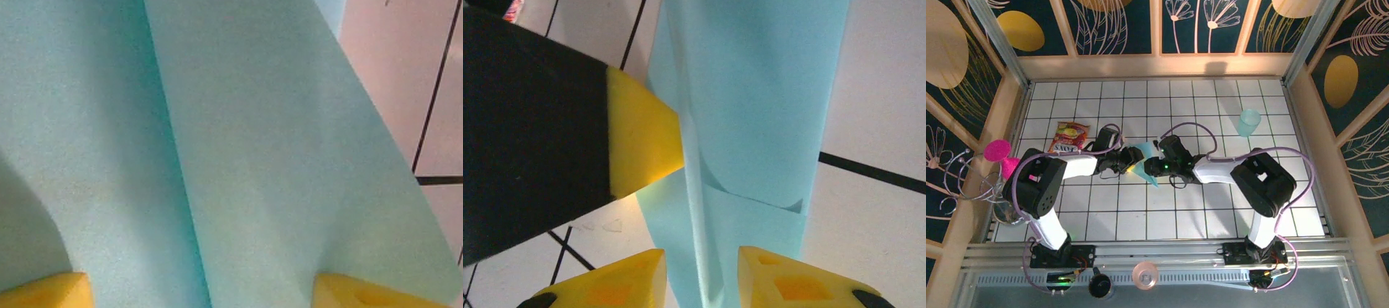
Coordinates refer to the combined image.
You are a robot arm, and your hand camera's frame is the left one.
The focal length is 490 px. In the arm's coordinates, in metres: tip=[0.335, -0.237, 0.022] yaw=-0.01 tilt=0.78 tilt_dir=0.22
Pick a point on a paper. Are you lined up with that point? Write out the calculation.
Paper: pixel (170, 103)
Spot straight below the gripper: (150, 263)
Error right in the image ≈ 0.003 m
Error up in the image ≈ 0.036 m
Image right, in the arm's axes = (cos(yaw), sin(yaw)) = (cos(-0.01), sin(-0.01)) = (1.000, -0.010)
Image up, in the arm's axes = (-sin(yaw), cos(yaw)) = (0.010, 1.000)
Move = error right × image right + error up × image up = 0.003 × (1.000, -0.010) + 0.036 × (0.010, 1.000) = (0.003, 0.036) m
New position = tip + move = (0.335, -0.237) + (0.003, 0.036) = (0.338, -0.201) m
Distance to move = √(0.003² + 0.036²) = 0.036 m
Lined up (within 0.02 m)? 0.036 ≥ 0.02, so no
